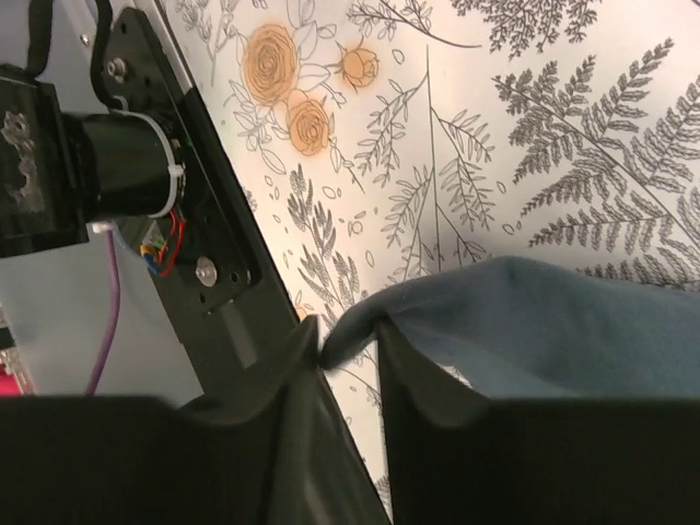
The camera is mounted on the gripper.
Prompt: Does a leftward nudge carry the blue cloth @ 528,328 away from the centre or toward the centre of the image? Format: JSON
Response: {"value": "toward the centre"}

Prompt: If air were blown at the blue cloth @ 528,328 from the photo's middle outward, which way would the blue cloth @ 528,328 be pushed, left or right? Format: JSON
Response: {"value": "right"}

